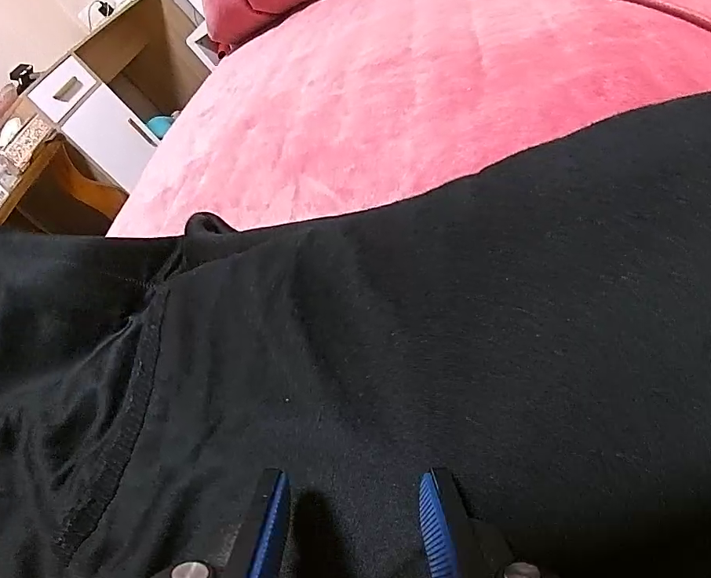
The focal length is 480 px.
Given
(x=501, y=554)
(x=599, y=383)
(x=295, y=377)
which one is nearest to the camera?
(x=501, y=554)

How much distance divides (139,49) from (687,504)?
2.485 m

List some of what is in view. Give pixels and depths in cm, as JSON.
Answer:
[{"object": "pink bed", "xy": [514, 67], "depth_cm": 25.0}]

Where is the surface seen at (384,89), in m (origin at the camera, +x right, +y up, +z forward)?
(0.019, 0.137, 0.311)

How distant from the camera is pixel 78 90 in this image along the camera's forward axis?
1389 mm

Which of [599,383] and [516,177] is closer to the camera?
[599,383]

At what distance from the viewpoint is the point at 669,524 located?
8.2cm

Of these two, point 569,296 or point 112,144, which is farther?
point 112,144

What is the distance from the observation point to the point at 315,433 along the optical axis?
142 mm

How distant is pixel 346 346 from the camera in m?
0.154

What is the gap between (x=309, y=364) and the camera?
0.516ft

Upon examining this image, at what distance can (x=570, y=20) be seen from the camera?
0.255m

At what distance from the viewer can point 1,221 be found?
106.7cm

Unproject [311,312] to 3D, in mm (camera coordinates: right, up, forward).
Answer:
(-16, -8, 169)

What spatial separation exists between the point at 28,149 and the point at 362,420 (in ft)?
4.931

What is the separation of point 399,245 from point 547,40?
19.3cm

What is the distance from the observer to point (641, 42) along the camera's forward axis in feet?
0.685

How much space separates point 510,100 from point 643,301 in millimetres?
155
